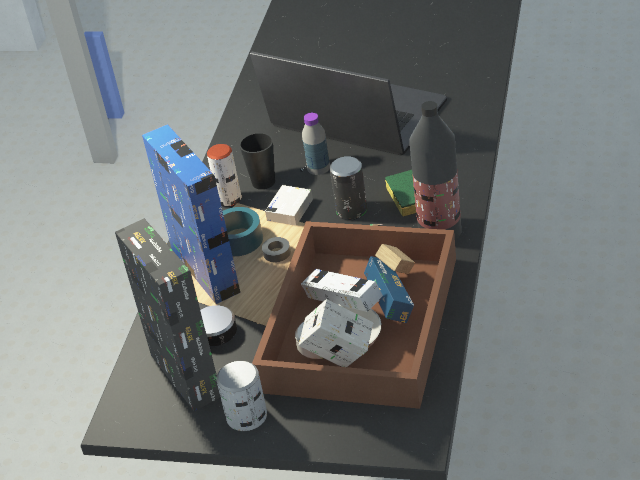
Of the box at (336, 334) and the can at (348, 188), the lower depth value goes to the box.
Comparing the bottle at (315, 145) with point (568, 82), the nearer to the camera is the bottle at (315, 145).
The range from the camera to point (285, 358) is 243 cm.
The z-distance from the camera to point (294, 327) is 249 cm.
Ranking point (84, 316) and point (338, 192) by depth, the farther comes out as point (84, 316).
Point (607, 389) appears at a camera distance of 350 cm.
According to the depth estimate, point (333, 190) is 270 cm from the camera.
